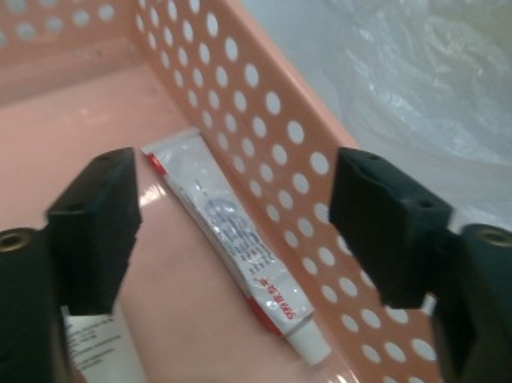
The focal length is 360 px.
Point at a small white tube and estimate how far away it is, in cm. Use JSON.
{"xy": [236, 238], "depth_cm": 16.8}
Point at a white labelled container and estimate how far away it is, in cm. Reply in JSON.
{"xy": [103, 347], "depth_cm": 13.0}
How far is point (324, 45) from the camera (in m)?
0.255
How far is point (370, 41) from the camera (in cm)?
26.7
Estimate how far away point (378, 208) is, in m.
0.085
